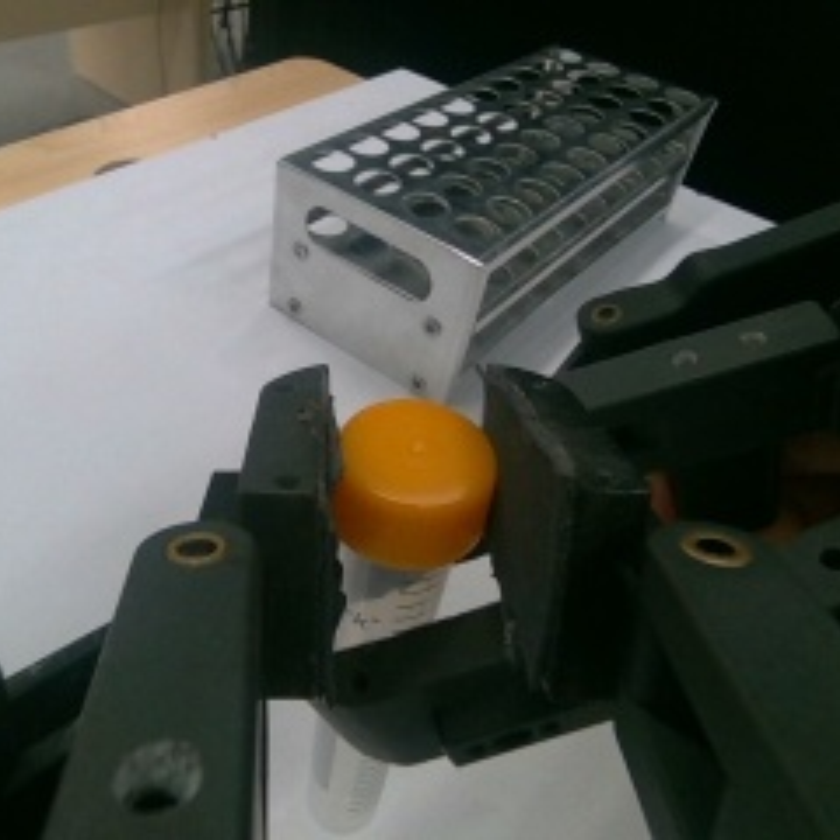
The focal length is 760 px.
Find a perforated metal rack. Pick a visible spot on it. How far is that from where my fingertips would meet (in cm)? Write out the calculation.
Where the fingertips would meet: pixel (395, 433), depth ≈ 11.2 cm
Perforated metal rack: pixel (456, 204), depth ≈ 29.8 cm
Forward = object depth - fingertip depth = 29.8 - 11.2 = 18.6 cm
Right of the fingertips ≈ 4.1 cm
Down from the fingertips ≈ -8.6 cm
Distance = √(forward² + right² + down²) = √(18.6² + 4.1² + (-8.6)²) = 20.9 cm
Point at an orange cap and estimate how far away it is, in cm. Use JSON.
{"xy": [414, 495], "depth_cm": 9.1}
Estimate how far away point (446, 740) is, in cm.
10.4
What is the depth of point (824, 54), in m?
0.819
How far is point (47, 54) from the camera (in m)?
2.263
